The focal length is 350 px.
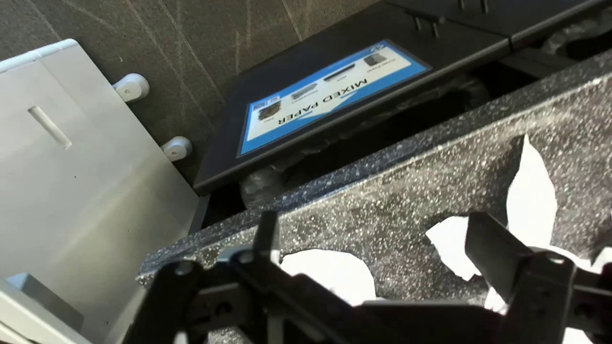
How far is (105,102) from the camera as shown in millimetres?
978

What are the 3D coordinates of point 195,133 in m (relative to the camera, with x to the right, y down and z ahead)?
(-0.375, -0.138, 1.178)

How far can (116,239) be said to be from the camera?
0.790 m

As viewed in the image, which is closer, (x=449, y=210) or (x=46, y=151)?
(x=449, y=210)

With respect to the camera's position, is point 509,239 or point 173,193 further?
point 173,193

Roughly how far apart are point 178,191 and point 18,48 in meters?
0.602

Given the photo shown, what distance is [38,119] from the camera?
0.731 m

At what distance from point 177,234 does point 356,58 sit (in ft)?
2.380

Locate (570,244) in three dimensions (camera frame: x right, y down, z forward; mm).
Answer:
(268, 72, 357)

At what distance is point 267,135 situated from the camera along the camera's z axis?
520 millimetres

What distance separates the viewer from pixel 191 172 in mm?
1247

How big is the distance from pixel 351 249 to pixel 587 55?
41.4 cm

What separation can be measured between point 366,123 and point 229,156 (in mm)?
207

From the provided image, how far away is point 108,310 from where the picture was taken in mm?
687

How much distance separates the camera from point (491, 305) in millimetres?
375

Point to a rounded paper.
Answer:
(330, 272)

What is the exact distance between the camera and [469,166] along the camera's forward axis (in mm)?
299

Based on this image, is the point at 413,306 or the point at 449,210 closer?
the point at 413,306
